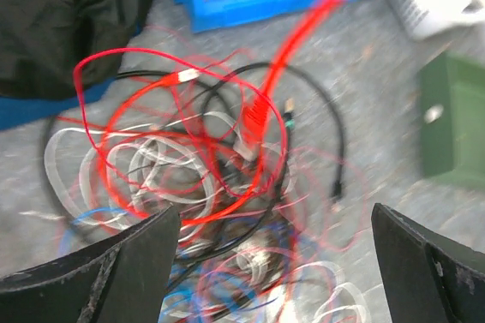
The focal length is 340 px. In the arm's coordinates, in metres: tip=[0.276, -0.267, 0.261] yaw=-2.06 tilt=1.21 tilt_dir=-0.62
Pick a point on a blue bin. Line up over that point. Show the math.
Blue bin: pixel (260, 2)
Going straight down, the gripper lands at: (208, 251)
Offset right in the picture ≈ 0.038 m
Offset up in the picture ≈ 0.297 m
Picture right, in the arm's axes = (cos(yaw), sin(yaw)) = (cos(-2.06), sin(-2.06)) = (-0.470, -0.883)
Picture up, in the arm's axes = (-sin(yaw), cos(yaw)) = (0.883, -0.470)
Move = offset right · picture right + offset up · picture up = 0.038 · (-0.470, -0.883) + 0.297 · (0.883, -0.470) = (0.244, -0.173) m
Target = tip + move = (0.276, -0.267) + (0.244, -0.173) = (0.520, -0.440) m
Length of the move = √(0.244² + (-0.173)²) = 0.299 m
Lined up to begin with (within 0.02 m)? 0.299 ≥ 0.02, so no
